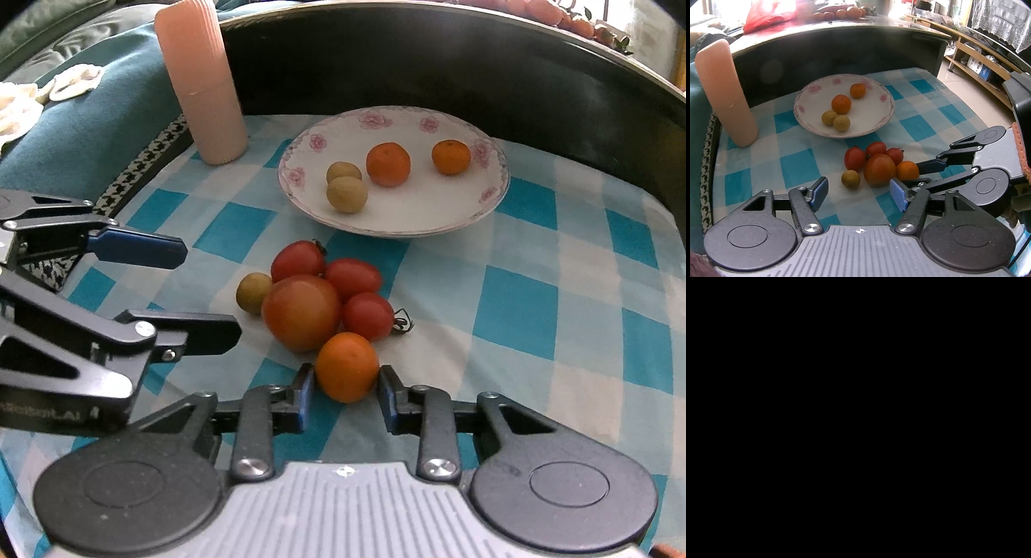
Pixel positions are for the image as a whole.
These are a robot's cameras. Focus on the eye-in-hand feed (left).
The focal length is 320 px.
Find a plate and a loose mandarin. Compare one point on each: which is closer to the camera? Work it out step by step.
Plate: at (493, 202), depth ≈ 18.8 cm
Loose mandarin: at (347, 367), depth ≈ 13.1 cm
Compare the depths: 13.1 < 18.8
Closer: loose mandarin
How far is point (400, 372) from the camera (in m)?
0.170
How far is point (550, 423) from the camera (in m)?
0.066
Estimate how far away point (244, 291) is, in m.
0.187
